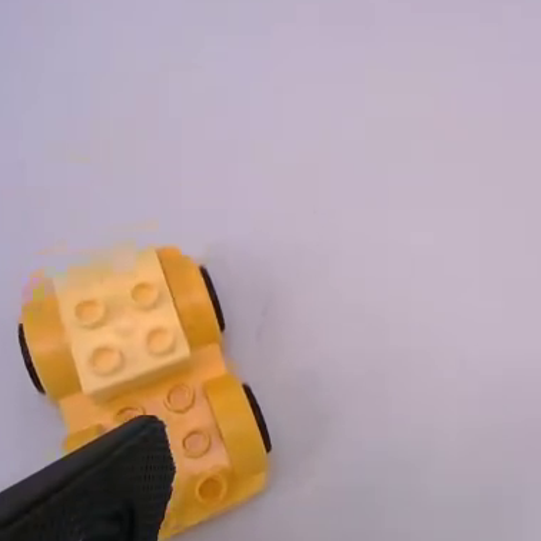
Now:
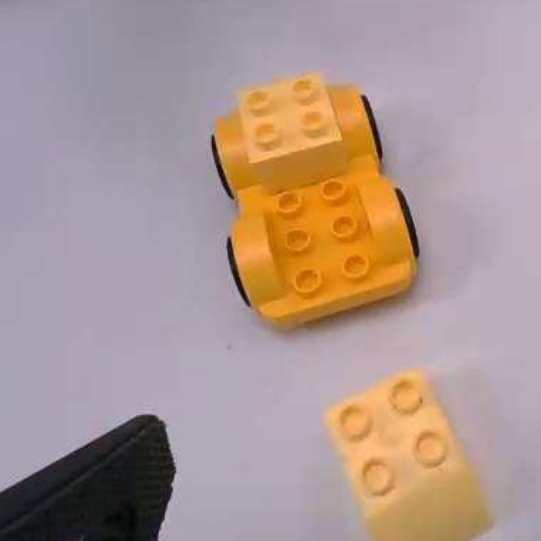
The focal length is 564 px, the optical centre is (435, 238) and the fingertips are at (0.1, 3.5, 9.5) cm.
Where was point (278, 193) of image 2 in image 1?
[112, 402]
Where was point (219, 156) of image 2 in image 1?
[29, 350]
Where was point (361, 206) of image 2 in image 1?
[211, 413]
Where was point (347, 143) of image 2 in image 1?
[191, 341]
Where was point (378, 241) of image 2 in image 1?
[232, 453]
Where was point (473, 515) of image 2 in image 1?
out of view
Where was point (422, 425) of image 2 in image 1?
out of view
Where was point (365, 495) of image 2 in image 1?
out of view
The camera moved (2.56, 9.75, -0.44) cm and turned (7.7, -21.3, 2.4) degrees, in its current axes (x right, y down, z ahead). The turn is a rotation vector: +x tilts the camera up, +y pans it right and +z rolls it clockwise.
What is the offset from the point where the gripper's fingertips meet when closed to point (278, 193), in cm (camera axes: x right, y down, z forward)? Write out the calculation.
Same point in image 1: (112, 402)
Lens distortion: small
With the camera's turn undone = (112, 402) rotated by (-7.7, 21.3, -2.4) degrees = (350, 470)
Disparity in y = 470 - 193 = 277 px
Pixels from centre = 470 - 238 = 232 px
Depth = (focal length * move down - pixels from centre * move ahead) / disparity = (564 * 9.75 - 232 * (-0.44)) / 277 = (5499 - (-102.08)) / 277 = 5601.08 / 277 = 20.2 cm
Right of the camera = (x - centre x) * depth / focal length = (278 - 435) * 20.2 / 564 = -5.6 cm
Down from the camera = (y - centre y) * depth / focal length = (193 - 238) * 20.2 / 564 = -1.6 cm
From the fingertips = (right, down, depth) - fingertips = (-5.6, -1.6, 20.2) - (0.1, 3.5, 9.5) = (-5.7, -5.1, 10.7) cm
If I closed now, would that point be between the fingertips? no
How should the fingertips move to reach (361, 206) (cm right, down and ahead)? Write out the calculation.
Same point in image 1: (211, 413)
Lens distortion: small
With the camera's turn undone = (211, 413) rotated by (-7.7, 21.3, -2.4) degrees = (435, 490)
Disparity in y = 490 - 206 = 284 px
Pixels from centre = 490 - 238 = 252 px
Depth = (focal length * move down - pixels from centre * move ahead) / disparity = (564 * 9.75 - 252 * (-0.44)) / 284 = (5499 - (-110.88)) / 284 = 5609.88 / 284 = 19.8 cm
Right of the camera = (x - centre x) * depth / focal length = (361 - 435) * 19.8 / 564 = -2.6 cm
Down from the camera = (y - centre y) * depth / focal length = (206 - 238) * 19.8 / 564 = -1.1 cm
From the fingertips = (right, down, depth) - fingertips = (-2.6, -1.1, 19.8) - (0.1, 3.5, 9.5) = (-2.7, -4.6, 10.3) cm
If I closed now, would that point be between the fingertips? no
